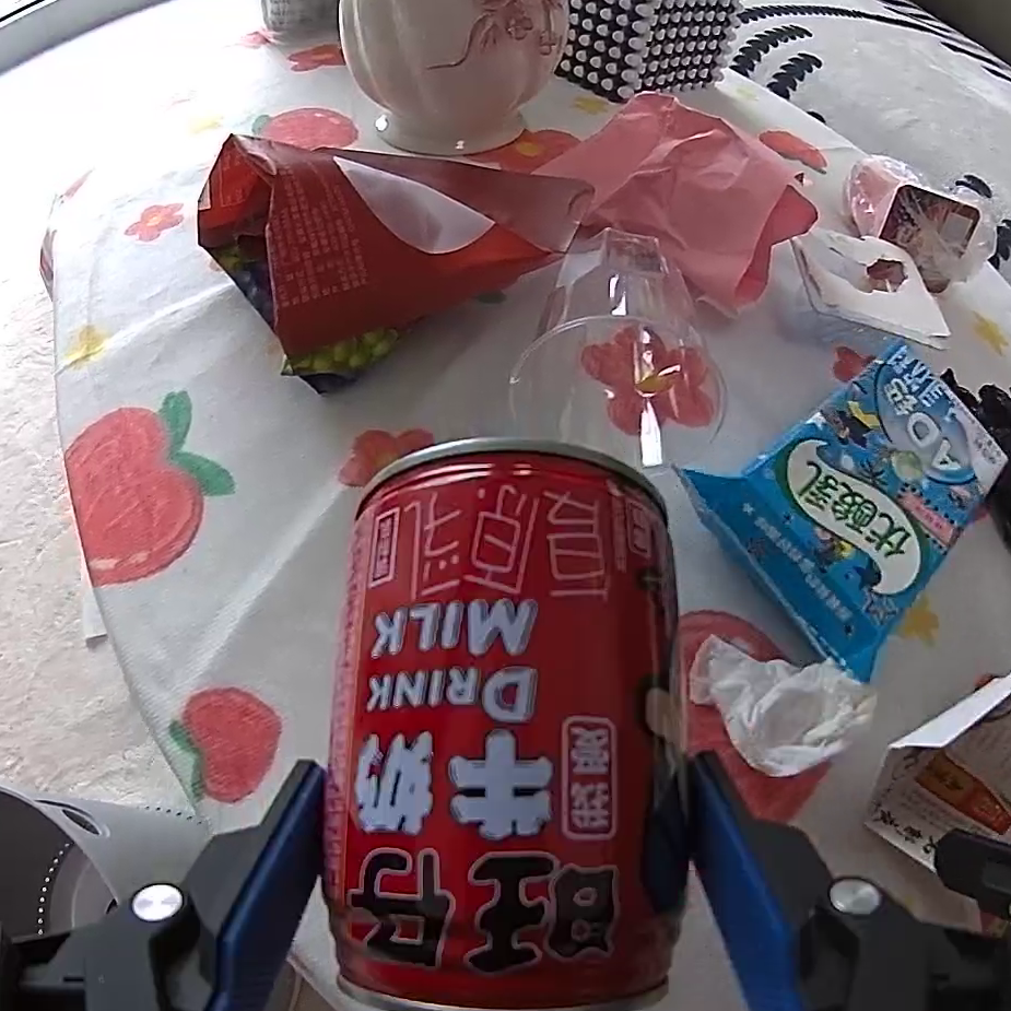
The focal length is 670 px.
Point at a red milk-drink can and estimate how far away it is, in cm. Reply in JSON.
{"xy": [505, 820], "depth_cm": 8.6}
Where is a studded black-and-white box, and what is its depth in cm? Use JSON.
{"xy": [651, 36], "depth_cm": 30.2}
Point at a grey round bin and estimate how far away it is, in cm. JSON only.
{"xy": [38, 865], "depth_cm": 42.4}
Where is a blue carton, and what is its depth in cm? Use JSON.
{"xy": [858, 504], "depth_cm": 18.9}
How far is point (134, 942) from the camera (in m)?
0.065
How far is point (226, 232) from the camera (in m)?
0.229
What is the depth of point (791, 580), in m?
0.189
